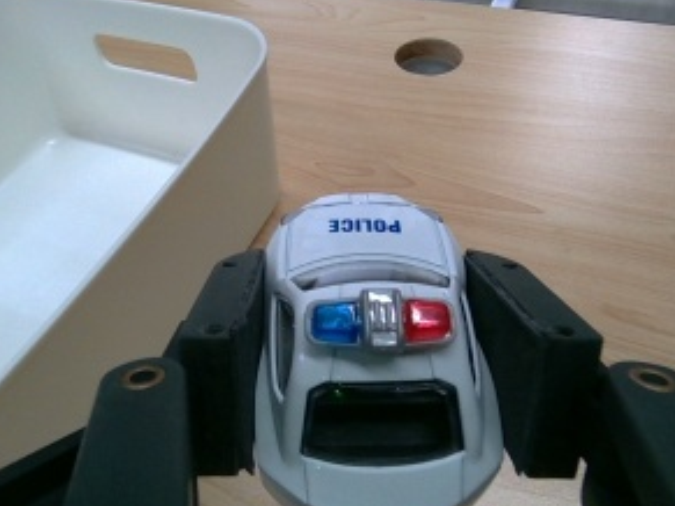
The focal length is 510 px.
Q1. Depth-wise, which is further back, the toy police car seen at (365, 333) or the white bin seen at (5, 217)?
A1. That's the white bin.

Q2. What's the distance to pixel (124, 265) from the camera position?
A2. 16.3 cm from the camera.

Q3. If you measured straight from pixel (620, 319) to the toy police car seen at (365, 333) with a ruler, what would you get?
A3. I'd say 20.1 cm.

Q4. What's the distance to pixel (652, 240) from the camera position?
A4. The camera is 26.3 cm from pixel (652, 240).

Q5. between pixel (620, 319) and pixel (349, 405) which is further from camera
A5. The more distant is pixel (620, 319).

Q6. What is the distance between pixel (511, 300) and the white bin seen at (5, 217), measured point to point?
A6. Just about 31.7 cm.

Q7. Camera-to-pixel (511, 300) range?
A7. It's 8.2 cm away.

Q8. Camera distance of pixel (179, 237)?
A8. About 19.3 cm from the camera.

